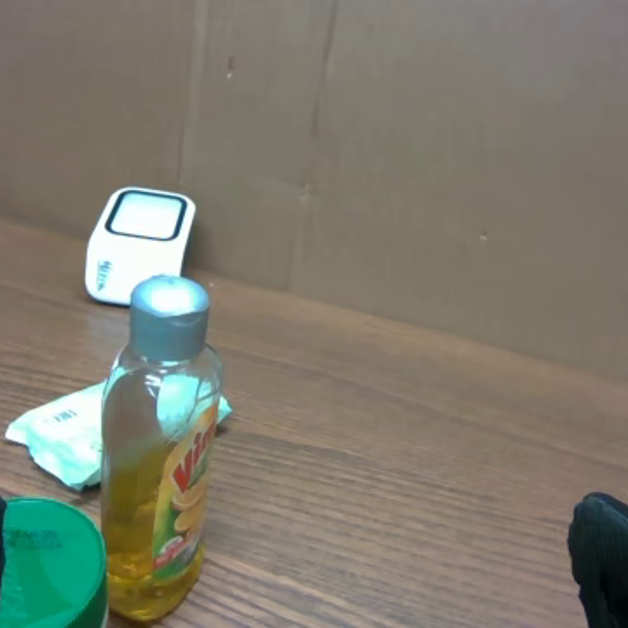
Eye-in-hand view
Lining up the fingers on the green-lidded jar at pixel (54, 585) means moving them 8.3 cm left and 9.1 cm down.
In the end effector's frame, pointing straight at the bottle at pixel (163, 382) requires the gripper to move down.
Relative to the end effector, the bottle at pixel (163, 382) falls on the left.
